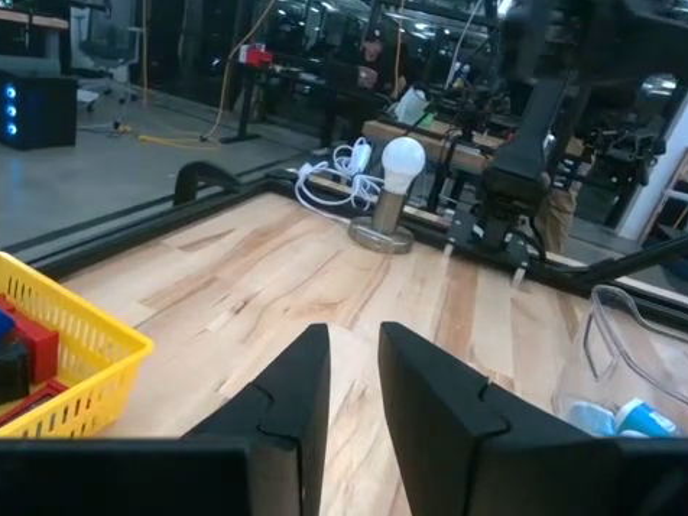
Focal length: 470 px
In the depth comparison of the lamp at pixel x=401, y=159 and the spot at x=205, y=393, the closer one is the spot at x=205, y=393.
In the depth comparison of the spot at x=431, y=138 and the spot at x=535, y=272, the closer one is the spot at x=535, y=272.
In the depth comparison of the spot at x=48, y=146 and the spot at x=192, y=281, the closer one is the spot at x=192, y=281.
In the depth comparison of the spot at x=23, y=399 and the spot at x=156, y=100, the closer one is the spot at x=23, y=399.
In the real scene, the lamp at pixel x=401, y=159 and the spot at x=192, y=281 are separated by 33.6 centimetres, point to point.
